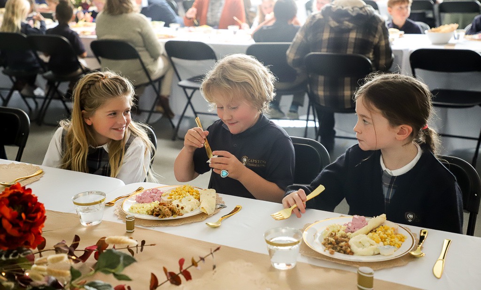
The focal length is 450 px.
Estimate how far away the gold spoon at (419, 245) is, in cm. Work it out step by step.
Opposite edges: (427, 230), (414, 257)
Real span across the view ~ 6.7 cm
Apparent span = sqrt((427 - 414)**2 + (257 - 230)**2) = 30 px
Depth = focal length * real span / apparent span = 450 * 6.7 / 30 = 100.5 cm
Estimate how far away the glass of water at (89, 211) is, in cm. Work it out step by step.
Opposite edges: (89, 191), (89, 226)
Real span across the view ~ 9.0 cm
Apparent span = 226 - 191 = 35 px
Depth = focal length * real span / apparent span = 450 * 9.0 / 35 = 115.7 cm
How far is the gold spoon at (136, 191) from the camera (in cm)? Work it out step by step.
Opposite edges: (105, 205), (143, 187)
Real span across the view ~ 12.4 cm
Apparent span = sqrt((143 - 105)**2 + (205 - 187)**2) = 42 px
Depth = focal length * real span / apparent span = 450 * 12.4 / 42 = 132.9 cm
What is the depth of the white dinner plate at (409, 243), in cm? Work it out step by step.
Opposite edges: (303, 231), (415, 246)
Real span across the view ~ 25.6 cm
Apparent span = sqrt((415 - 303)**2 + (246 - 231)**2) = 113 px
Depth = focal length * real span / apparent span = 450 * 25.6 / 113 = 101.9 cm
